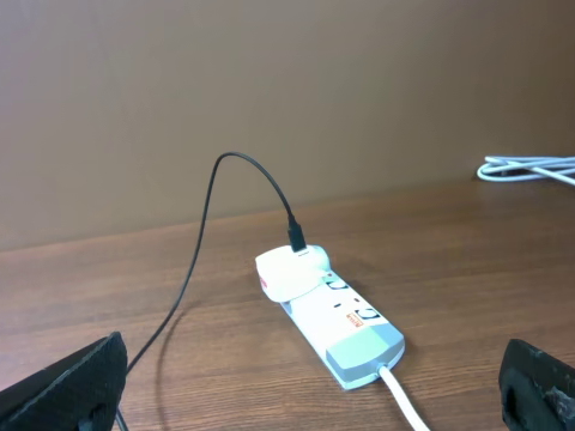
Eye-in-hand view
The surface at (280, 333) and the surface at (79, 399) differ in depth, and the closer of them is the surface at (79, 399).
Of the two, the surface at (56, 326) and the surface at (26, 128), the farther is the surface at (26, 128).
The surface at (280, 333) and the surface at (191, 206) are thirty-four centimetres apart.
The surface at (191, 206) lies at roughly sixty-five centimetres from the camera.
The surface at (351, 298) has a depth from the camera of thirty-seven centimetres.
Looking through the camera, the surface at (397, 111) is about fifty-eight centimetres away.
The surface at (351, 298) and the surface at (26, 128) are fifty-three centimetres apart.
